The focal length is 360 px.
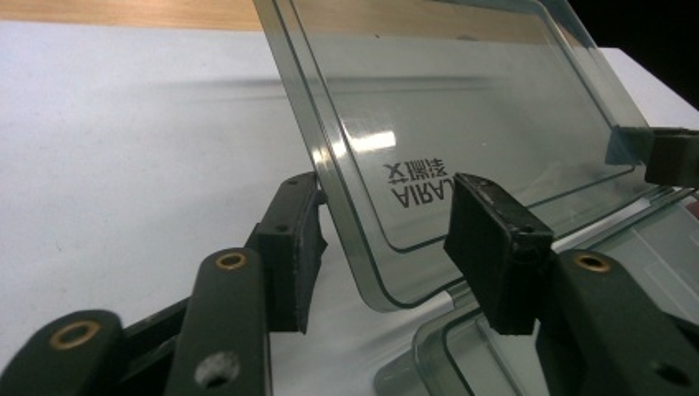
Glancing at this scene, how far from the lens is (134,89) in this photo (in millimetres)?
140

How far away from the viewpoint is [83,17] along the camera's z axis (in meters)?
0.184

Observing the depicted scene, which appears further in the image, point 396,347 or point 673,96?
point 673,96

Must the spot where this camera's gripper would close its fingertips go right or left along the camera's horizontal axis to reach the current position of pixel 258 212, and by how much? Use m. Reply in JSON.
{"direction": "left", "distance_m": 0.042}

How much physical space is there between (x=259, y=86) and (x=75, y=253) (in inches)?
4.00

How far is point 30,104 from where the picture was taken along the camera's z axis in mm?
121

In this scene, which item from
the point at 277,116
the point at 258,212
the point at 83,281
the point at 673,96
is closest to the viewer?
the point at 83,281

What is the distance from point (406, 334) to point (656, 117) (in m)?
0.375

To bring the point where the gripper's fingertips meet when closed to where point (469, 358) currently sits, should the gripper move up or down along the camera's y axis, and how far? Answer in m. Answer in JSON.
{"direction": "down", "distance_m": 0.045}

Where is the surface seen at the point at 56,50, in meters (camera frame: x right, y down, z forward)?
(-0.114, -0.058, 0.138)

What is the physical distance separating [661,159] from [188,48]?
23.3cm

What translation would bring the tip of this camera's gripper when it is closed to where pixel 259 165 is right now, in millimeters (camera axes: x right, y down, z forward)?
(-45, -15, 27)

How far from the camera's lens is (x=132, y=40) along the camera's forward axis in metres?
0.156

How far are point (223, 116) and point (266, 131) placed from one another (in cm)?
1.8

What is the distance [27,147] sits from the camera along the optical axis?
11.1cm

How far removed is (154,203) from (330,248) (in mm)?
59

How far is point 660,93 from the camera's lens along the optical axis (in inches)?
15.20

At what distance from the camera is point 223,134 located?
142mm

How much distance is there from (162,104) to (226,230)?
0.203 ft

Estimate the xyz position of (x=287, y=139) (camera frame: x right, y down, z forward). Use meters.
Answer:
(-0.026, -0.025, 0.151)

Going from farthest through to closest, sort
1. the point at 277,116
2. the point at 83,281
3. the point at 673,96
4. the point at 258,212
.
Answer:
1. the point at 673,96
2. the point at 277,116
3. the point at 258,212
4. the point at 83,281

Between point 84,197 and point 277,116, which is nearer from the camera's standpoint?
point 84,197

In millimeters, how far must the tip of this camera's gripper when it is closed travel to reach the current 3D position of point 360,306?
31

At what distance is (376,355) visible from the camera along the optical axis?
4.32 inches

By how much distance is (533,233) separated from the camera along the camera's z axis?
0.223 ft

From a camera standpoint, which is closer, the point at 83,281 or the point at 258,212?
the point at 83,281

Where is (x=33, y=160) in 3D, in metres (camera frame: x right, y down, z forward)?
(-0.098, -0.012, 0.110)
